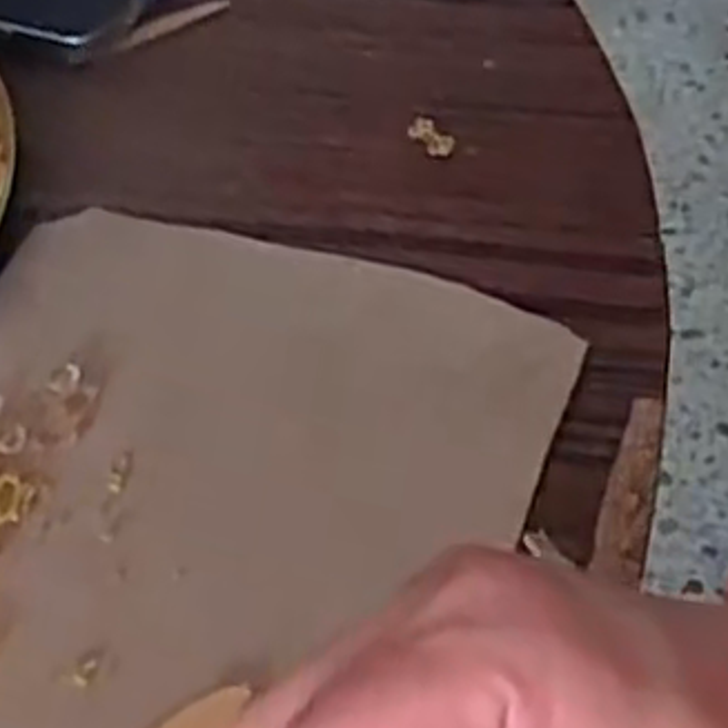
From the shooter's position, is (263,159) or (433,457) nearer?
(433,457)

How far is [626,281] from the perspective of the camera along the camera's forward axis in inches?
17.11

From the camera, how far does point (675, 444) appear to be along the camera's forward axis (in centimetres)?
122.7

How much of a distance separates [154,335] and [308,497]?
0.250ft

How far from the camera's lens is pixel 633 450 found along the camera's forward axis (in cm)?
39.8

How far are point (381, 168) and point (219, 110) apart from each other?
0.219 feet

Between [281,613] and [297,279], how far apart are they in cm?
12.0

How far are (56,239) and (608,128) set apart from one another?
0.196 metres

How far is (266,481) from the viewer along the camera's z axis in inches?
15.48

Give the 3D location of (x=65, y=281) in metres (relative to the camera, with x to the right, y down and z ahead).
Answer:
(-0.098, -0.027, 0.444)

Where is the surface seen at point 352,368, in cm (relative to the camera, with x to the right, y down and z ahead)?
(-0.4, 0.1, 41.8)

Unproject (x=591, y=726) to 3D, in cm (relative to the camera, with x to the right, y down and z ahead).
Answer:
(3.7, 5.9, 23.2)

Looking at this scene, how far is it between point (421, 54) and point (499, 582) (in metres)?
0.310

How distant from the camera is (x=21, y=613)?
37.2 centimetres

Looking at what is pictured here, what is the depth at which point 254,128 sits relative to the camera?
489mm

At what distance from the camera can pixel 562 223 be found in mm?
452

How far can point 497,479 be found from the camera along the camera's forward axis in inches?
15.43

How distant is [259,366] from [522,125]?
0.138m

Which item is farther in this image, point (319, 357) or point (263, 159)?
point (263, 159)

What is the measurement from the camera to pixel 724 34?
61.06 inches
